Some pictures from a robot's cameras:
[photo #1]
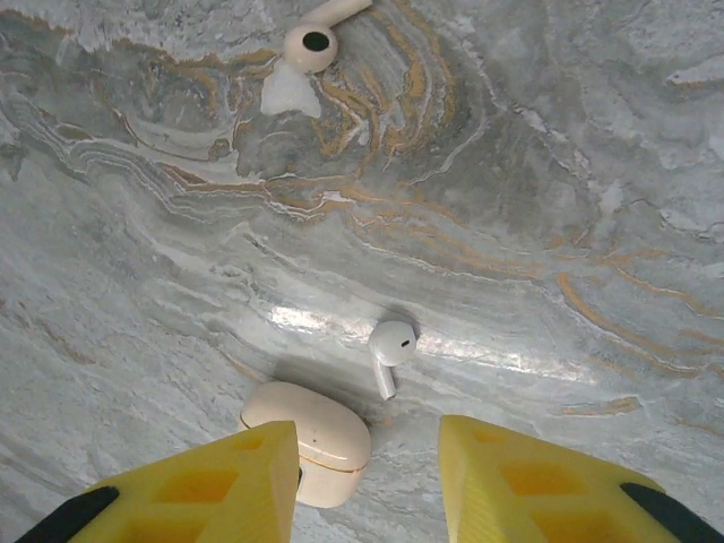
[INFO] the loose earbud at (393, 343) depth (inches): 6.3
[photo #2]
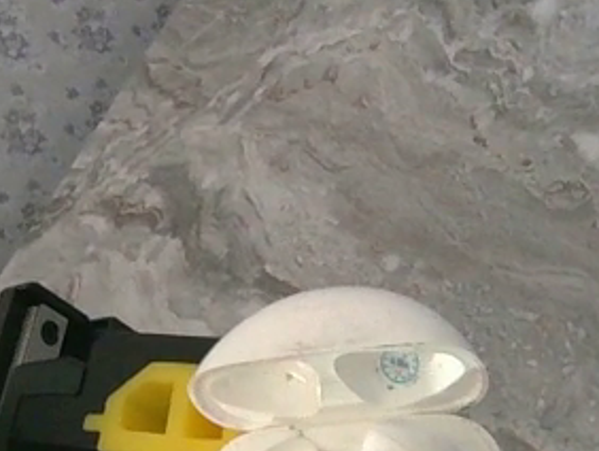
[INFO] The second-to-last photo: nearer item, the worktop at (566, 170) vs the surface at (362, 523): worktop at (566, 170)
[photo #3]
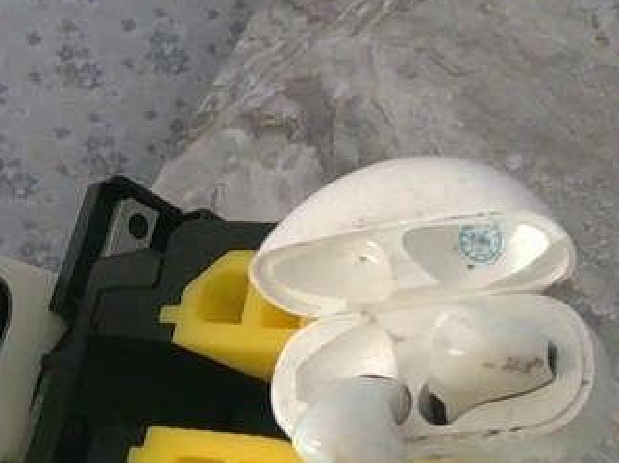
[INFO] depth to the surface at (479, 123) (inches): 17.5
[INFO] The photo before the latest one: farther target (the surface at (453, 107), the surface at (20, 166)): surface at (20, 166)
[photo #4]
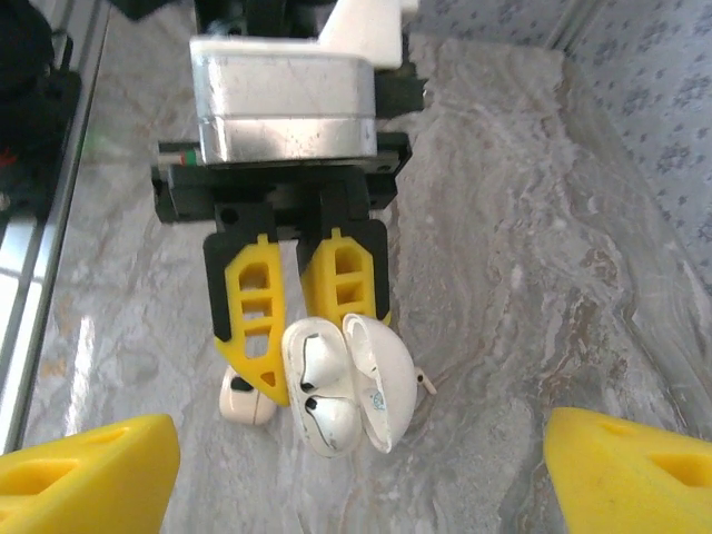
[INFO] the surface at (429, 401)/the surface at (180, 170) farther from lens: surface at (429, 401)
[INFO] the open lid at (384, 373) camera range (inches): 5.5
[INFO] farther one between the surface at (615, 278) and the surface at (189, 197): surface at (615, 278)
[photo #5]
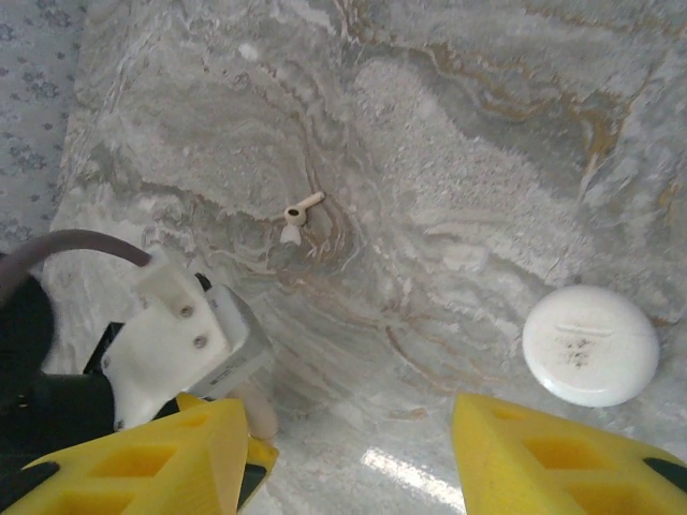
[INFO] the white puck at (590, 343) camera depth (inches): 6.5
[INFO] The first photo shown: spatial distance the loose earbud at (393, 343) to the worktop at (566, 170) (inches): 3.2
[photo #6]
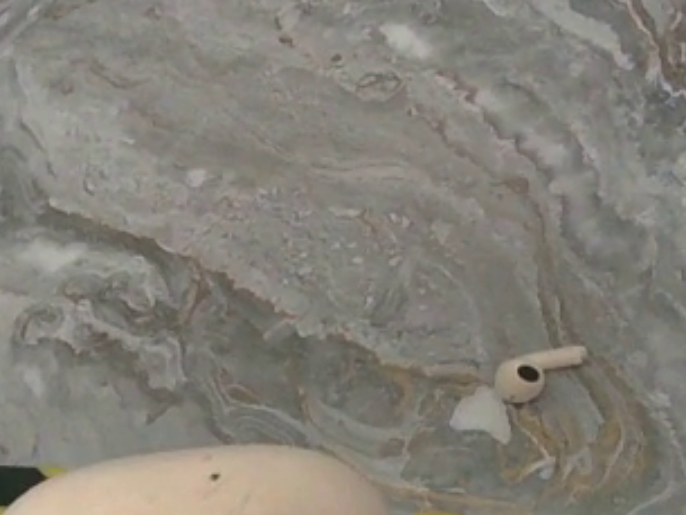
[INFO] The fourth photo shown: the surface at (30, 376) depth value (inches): 13.1
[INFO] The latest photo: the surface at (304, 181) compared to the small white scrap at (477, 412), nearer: small white scrap at (477, 412)
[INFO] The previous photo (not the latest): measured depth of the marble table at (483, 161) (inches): 8.8
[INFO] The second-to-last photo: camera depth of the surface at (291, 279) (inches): 11.9
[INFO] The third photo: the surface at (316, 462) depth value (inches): 3.9
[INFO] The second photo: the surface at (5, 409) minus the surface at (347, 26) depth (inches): -16.8
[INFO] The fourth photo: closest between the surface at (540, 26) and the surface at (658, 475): surface at (658, 475)
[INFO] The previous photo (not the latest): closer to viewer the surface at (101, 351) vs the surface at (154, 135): surface at (101, 351)
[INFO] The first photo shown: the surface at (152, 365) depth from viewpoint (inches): 8.0
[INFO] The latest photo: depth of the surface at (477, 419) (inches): 11.8
